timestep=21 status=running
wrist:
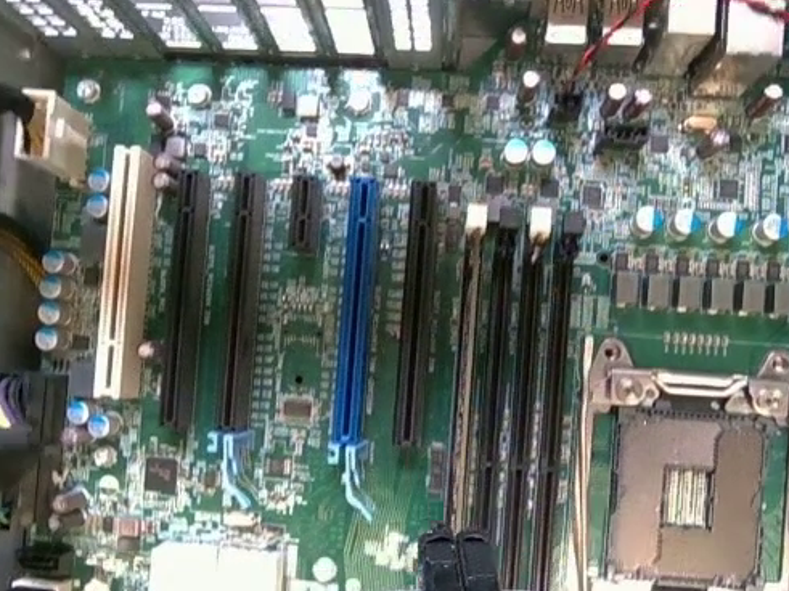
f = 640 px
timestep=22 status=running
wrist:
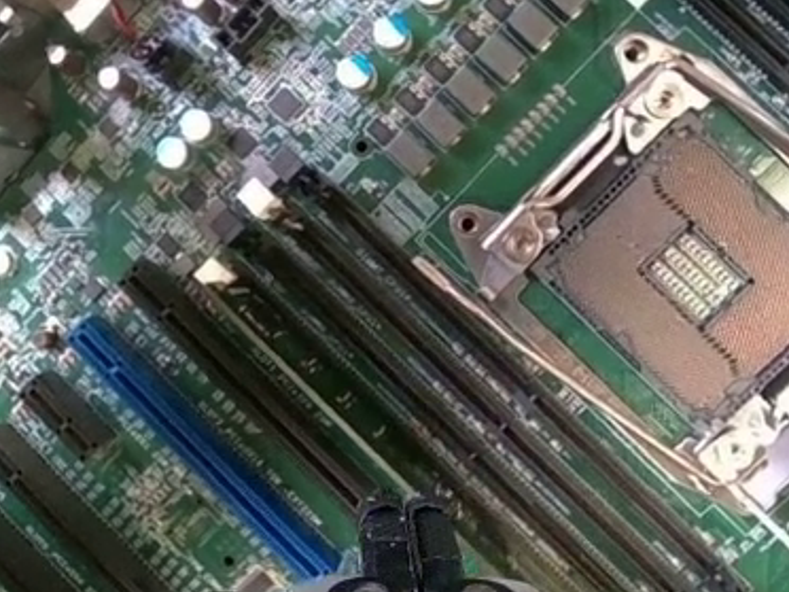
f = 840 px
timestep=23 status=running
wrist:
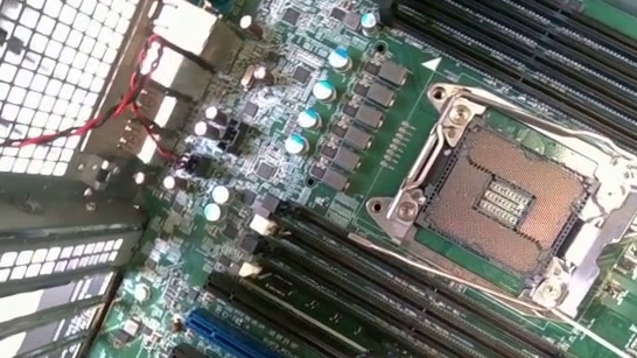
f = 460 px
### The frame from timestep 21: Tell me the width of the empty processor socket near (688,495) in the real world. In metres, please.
0.048

